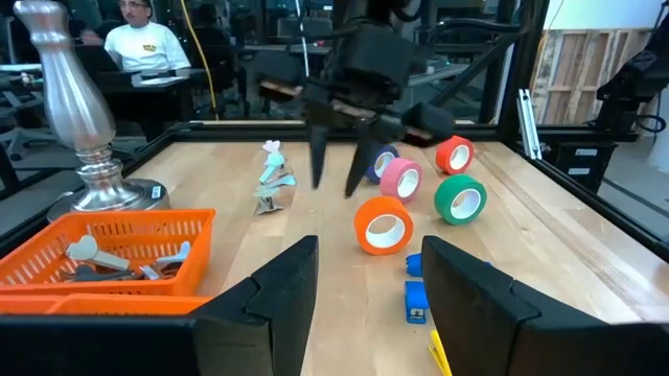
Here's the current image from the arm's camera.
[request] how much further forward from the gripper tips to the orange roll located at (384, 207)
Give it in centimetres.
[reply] Approximately 23.9 centimetres.
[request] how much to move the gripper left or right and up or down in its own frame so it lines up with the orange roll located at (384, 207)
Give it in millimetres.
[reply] Go 39 millimetres right and 84 millimetres down.
